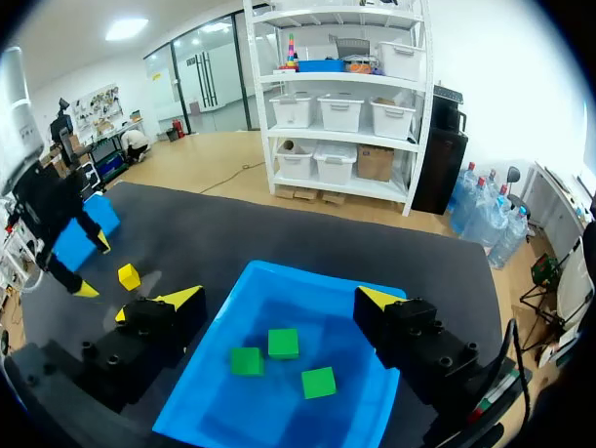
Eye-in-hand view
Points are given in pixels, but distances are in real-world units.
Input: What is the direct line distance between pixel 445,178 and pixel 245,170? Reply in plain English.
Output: The 3D distance between pixel 445,178 and pixel 245,170 comes to 1.84 metres.
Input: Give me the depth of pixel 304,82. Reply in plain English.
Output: The camera's distance to pixel 304,82 comes out to 1.45 metres.
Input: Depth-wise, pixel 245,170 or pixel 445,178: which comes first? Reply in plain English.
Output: In the depth comparison of pixel 245,170 and pixel 445,178, the closer one is pixel 445,178.
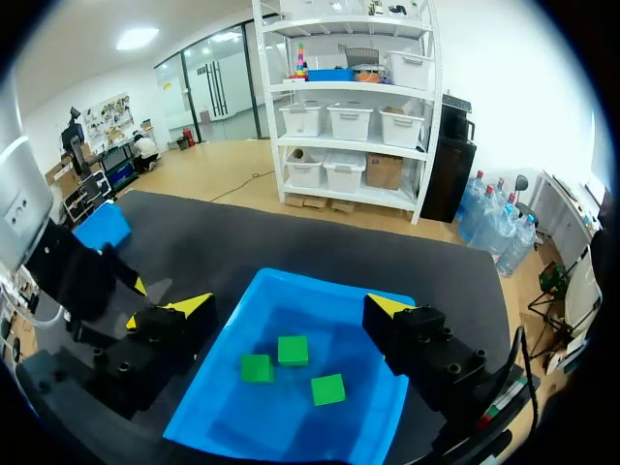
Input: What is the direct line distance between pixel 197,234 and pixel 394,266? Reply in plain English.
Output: The 3D distance between pixel 197,234 and pixel 394,266 comes to 0.37 metres.
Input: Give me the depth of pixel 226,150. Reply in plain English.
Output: The camera's distance to pixel 226,150 comes out to 2.95 metres.
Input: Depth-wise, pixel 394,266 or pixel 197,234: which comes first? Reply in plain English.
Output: In the depth comparison of pixel 394,266 and pixel 197,234, the closer one is pixel 394,266.
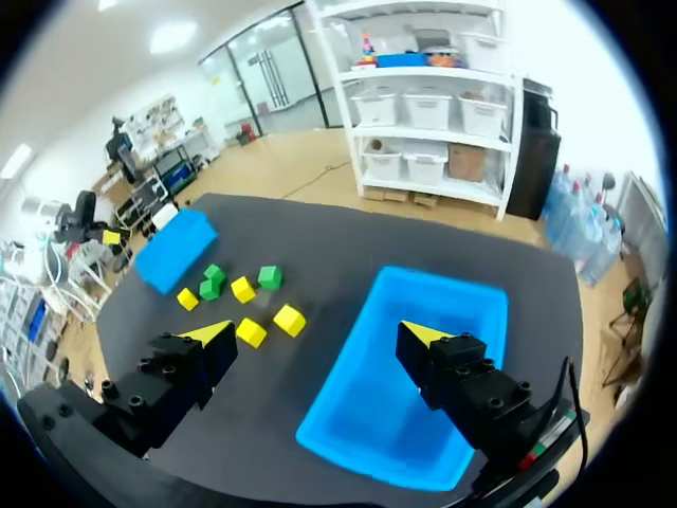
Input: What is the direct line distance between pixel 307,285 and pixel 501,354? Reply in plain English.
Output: The 3D distance between pixel 307,285 and pixel 501,354 comes to 0.31 metres.
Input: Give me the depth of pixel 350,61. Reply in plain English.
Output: The camera's distance to pixel 350,61 comes out to 1.26 metres.
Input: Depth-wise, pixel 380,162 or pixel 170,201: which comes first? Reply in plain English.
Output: In the depth comparison of pixel 380,162 and pixel 170,201, the closer one is pixel 380,162.
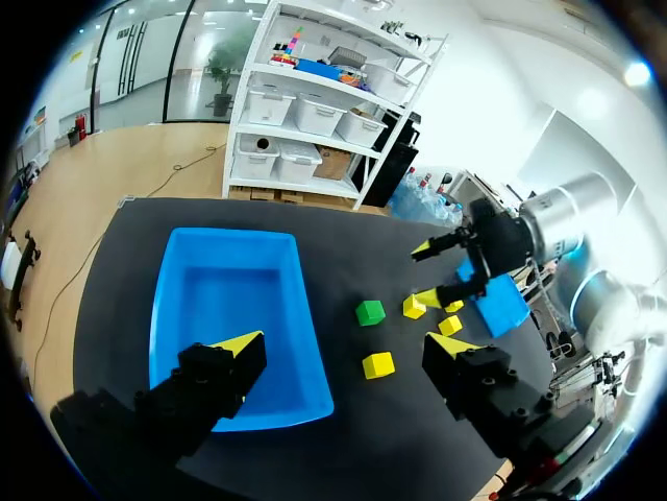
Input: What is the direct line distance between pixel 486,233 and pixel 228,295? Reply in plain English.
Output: The 3D distance between pixel 486,233 and pixel 228,295 comes to 0.36 metres.
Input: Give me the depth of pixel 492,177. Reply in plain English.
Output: The camera's distance to pixel 492,177 comes out to 2.73 metres.
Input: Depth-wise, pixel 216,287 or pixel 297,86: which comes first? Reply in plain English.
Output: In the depth comparison of pixel 216,287 and pixel 297,86, the closer one is pixel 216,287.
